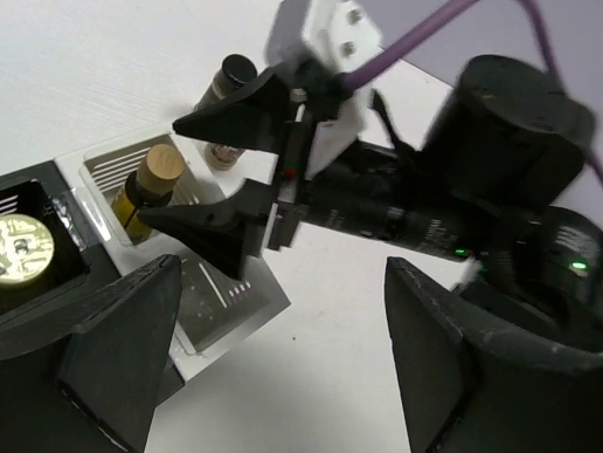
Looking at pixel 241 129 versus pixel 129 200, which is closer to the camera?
pixel 241 129

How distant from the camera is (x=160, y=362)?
0.422ft

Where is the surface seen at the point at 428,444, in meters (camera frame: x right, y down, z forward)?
(0.027, 0.046, 0.098)

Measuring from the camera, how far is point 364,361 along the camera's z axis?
0.567 meters

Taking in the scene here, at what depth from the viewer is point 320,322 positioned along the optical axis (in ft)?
1.812

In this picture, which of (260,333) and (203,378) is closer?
(203,378)

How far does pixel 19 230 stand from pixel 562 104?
32.3cm

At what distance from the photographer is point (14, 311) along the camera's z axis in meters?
0.286

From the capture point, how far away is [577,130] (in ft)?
0.656

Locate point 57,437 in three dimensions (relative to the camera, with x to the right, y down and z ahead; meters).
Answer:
(-0.040, 0.034, 0.075)

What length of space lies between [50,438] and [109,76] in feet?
1.696

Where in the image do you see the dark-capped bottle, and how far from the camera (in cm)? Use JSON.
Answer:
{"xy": [229, 77], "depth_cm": 47.2}

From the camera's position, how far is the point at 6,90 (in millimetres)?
450

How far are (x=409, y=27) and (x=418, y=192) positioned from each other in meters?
0.605

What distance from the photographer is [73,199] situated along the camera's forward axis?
32.5cm

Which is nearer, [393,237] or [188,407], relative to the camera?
[393,237]

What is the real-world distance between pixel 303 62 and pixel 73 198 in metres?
0.224

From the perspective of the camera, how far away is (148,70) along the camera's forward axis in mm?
542
